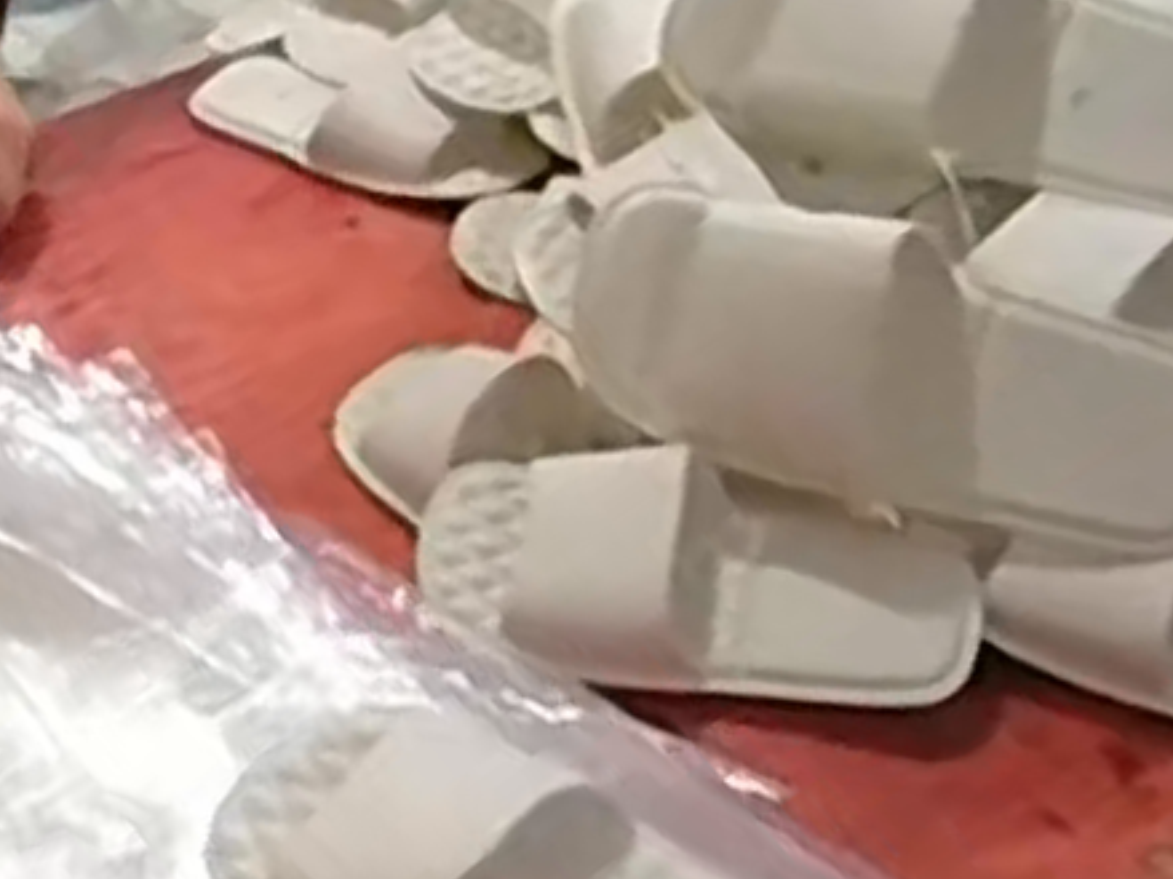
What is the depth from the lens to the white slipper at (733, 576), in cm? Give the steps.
Edge pixels: (414, 551), (981, 594)
Physical size parallel to the image plane: about 24.9 cm
Apparent size = sqrt((981 - 414)^2 + (594 - 551)^2) = 569 px
Focal length: about 1980 px
Depth = focal length * physical size / apparent size = 1980 * 24.9 / 569 = 86.6 cm
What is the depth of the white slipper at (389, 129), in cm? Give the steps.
Edge pixels: (226, 63), (518, 185)
Physical size parallel to the image plane: about 19.1 cm
Apparent size = sqrt((518 - 226)^2 + (185 - 63)^2) = 316 px
Depth = focal length * physical size / apparent size = 1980 * 19.1 / 316 = 119.7 cm
